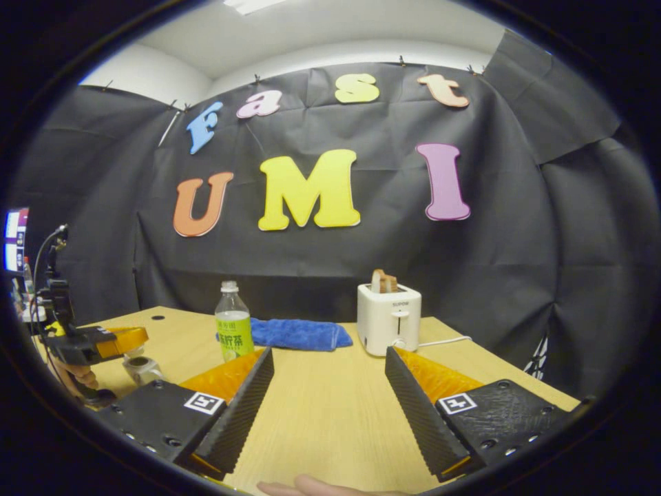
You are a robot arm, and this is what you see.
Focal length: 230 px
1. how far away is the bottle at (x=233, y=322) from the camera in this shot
roughly 31.1 cm
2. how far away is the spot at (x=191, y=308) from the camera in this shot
roughly 78.2 cm
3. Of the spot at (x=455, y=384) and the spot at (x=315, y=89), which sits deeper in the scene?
the spot at (x=315, y=89)
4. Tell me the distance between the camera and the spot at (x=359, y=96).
roughly 74.3 cm
